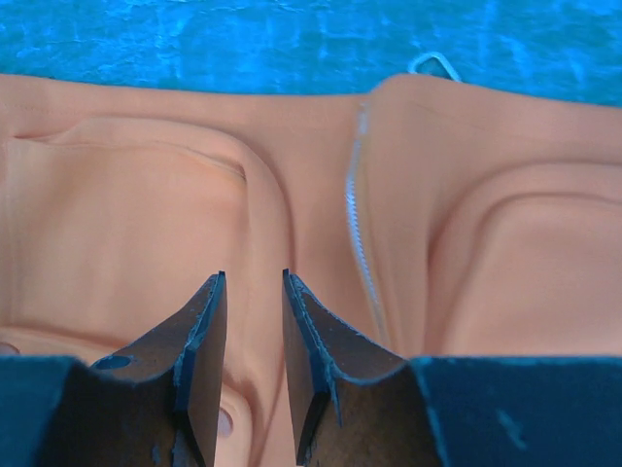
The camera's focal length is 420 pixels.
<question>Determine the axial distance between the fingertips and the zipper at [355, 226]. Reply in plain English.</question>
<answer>Ignoring sideways offset, the zipper at [355, 226] is ahead of the fingertips along the tool axis by 4.3 cm.</answer>
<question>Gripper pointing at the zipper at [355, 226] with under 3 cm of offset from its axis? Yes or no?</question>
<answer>no</answer>
